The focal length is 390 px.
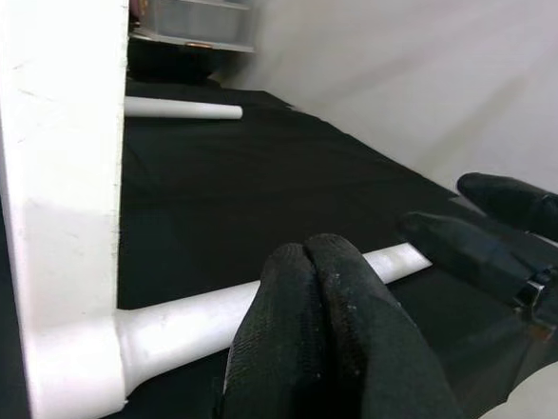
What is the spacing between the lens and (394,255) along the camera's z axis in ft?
1.077

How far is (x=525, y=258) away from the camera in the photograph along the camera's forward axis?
173mm

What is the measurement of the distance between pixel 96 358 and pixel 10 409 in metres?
0.052

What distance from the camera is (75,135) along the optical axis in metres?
0.133

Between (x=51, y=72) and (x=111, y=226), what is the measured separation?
6.0cm

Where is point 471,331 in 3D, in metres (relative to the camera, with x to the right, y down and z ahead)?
(0.154, 0.097, 0.304)

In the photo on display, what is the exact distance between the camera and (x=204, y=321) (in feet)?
0.763

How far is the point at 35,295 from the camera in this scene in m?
0.155

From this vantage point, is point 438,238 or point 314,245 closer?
point 314,245

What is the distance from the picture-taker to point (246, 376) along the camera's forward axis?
6.0cm

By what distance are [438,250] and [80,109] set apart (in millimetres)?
168

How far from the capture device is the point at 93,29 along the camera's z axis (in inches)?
4.78

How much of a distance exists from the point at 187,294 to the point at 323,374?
0.787 feet

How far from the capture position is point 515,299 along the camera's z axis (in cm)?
17.1

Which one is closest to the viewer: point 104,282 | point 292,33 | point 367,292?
point 367,292

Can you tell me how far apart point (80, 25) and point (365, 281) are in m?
0.115

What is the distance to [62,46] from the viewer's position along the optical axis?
12.0cm

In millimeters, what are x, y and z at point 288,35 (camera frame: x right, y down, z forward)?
(21, -391, 867)

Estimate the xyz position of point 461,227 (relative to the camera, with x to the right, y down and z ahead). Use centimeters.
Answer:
(8.9, 0.9, 18.7)

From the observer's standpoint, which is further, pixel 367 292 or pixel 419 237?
pixel 419 237

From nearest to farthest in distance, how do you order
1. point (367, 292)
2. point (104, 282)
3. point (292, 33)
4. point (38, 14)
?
point (367, 292) < point (38, 14) < point (104, 282) < point (292, 33)

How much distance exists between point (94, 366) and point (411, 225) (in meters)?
0.171
